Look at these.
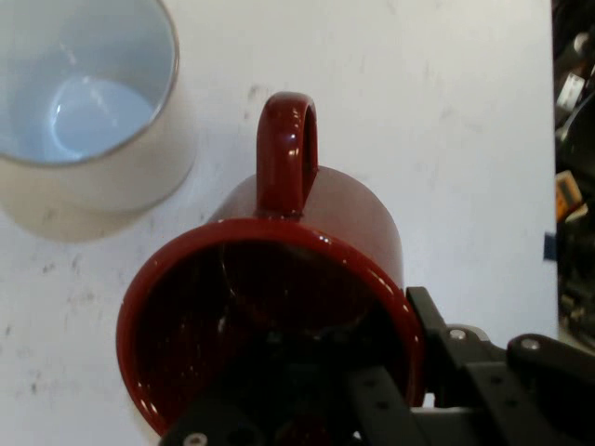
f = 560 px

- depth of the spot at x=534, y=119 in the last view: 359 millimeters
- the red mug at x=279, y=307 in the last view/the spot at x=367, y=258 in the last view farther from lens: The red mug at x=279, y=307 in the last view
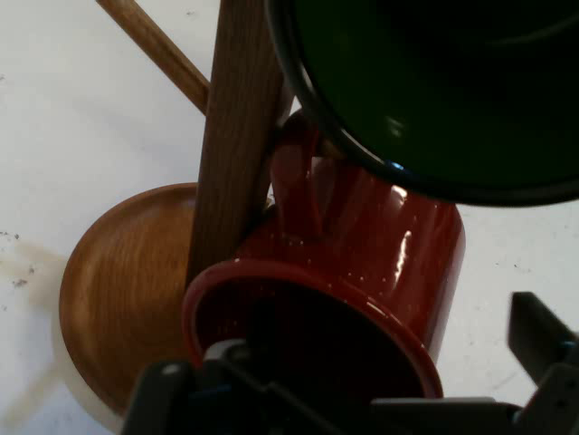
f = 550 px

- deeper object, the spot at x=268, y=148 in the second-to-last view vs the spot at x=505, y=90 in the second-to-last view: The spot at x=505, y=90 in the second-to-last view
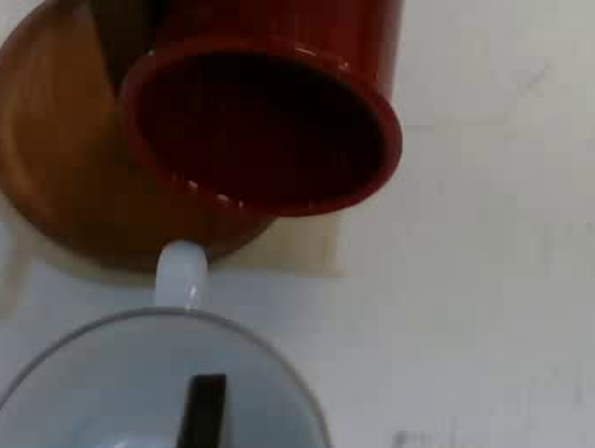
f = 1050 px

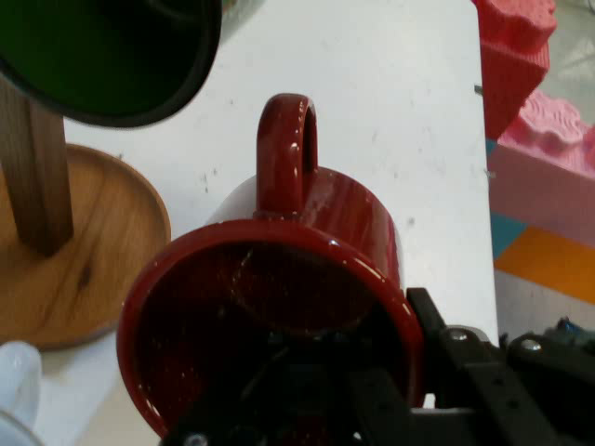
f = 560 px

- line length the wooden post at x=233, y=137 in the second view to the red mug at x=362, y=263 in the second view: 58 millimeters
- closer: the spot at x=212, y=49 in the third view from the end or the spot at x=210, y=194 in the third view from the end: The spot at x=210, y=194 in the third view from the end
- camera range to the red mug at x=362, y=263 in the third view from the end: 179 millimeters
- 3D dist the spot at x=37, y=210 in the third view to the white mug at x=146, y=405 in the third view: 104 millimeters
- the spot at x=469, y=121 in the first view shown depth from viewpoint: 358 millimeters
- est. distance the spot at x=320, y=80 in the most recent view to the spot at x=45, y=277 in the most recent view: 305 millimeters
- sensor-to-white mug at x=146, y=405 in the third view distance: 377 millimeters
